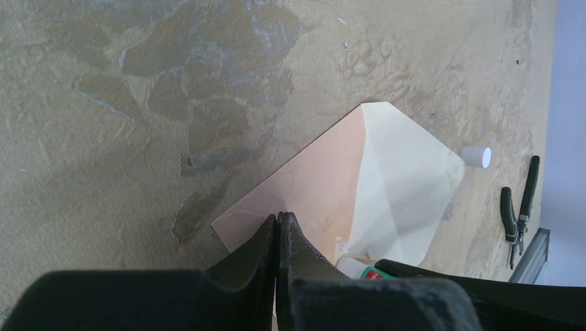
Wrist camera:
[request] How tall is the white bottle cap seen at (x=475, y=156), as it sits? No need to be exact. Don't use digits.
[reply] Twenty-one millimetres.
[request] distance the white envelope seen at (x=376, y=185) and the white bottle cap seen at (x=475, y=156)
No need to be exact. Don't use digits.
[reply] One hundred thirty-seven millimetres.
